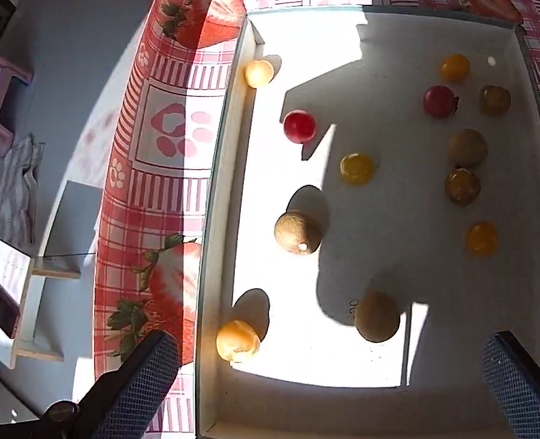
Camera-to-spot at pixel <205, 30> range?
11.4 inches

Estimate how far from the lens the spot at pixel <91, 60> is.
44.5 inches

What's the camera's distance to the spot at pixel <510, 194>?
8.1 inches

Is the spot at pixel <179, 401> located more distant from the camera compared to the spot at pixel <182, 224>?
nope

